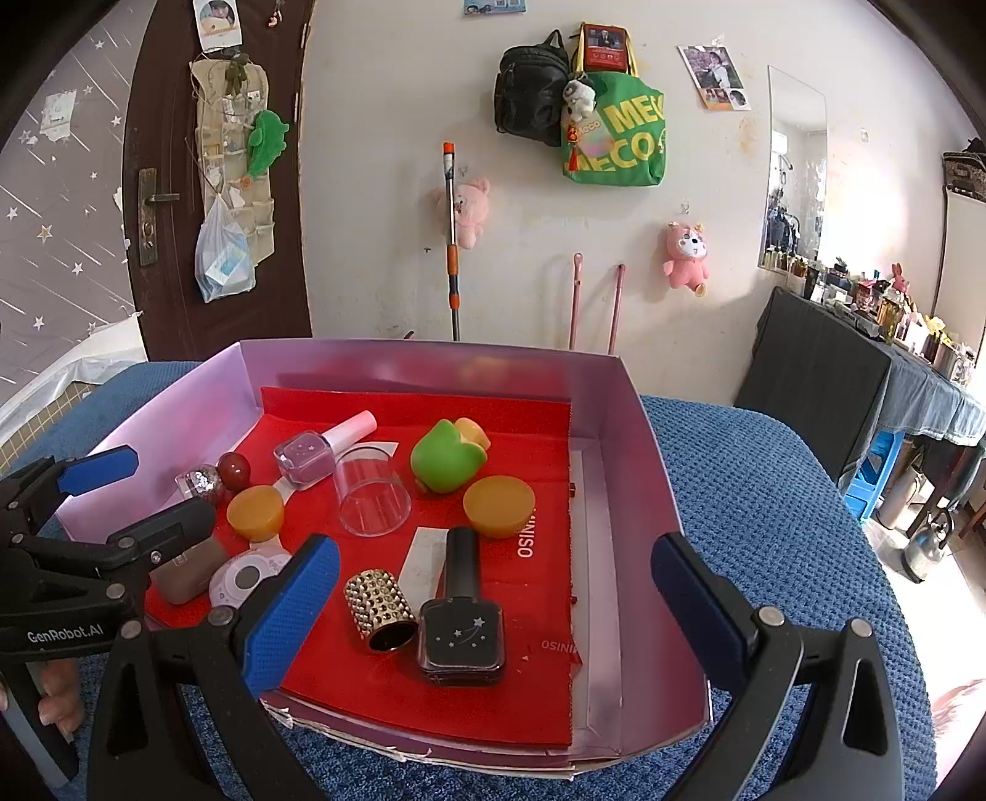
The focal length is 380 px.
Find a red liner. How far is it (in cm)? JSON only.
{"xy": [333, 671], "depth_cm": 12.9}
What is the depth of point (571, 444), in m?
0.26
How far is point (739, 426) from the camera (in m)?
0.31
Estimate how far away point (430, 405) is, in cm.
27.0
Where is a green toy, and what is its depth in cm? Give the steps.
Position in the image: (450, 455)
Edges: (420, 483), (479, 427)
Span in the image = sqrt((479 - 420)^2 + (483 - 427)^2) = 81 px
True span: about 4.9 cm
Distance = focal length * true span / span in the image = 380 * 4.9 / 81 = 23.0 cm
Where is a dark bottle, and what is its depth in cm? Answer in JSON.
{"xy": [460, 638], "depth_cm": 13.0}
